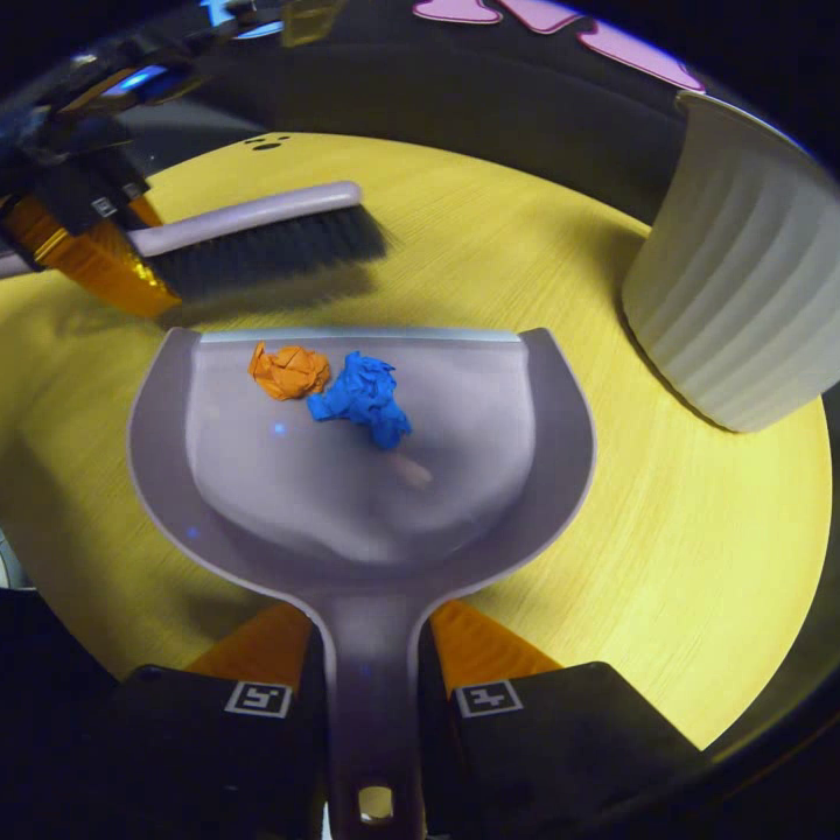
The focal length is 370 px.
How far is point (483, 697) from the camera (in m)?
0.062
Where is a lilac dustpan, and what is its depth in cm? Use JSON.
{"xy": [369, 502], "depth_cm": 16.5}
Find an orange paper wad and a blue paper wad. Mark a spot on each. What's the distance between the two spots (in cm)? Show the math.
Orange paper wad: pixel (288, 370), depth: about 17.6 cm
Blue paper wad: pixel (357, 397), depth: about 17.4 cm
Offset across the image: about 3.7 cm
Depth offset = 17.6 - 17.4 = 0.2 cm
Distance = sqrt(offset across the image^2 + depth offset^2) = sqrt(3.7^2 + 0.2^2) = 3.7 cm
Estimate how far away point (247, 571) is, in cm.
12.7
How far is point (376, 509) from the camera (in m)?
0.164
